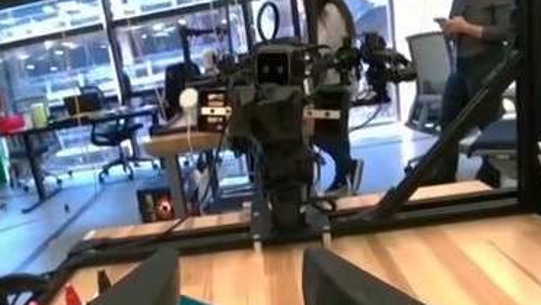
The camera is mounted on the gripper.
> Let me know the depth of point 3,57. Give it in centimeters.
441.7 centimeters
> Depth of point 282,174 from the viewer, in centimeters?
72.4 centimeters
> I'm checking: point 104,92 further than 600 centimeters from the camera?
no
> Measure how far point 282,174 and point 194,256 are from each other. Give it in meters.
0.193 meters
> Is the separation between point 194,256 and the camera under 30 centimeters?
no
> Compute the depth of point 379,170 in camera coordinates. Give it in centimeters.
370.1 centimeters
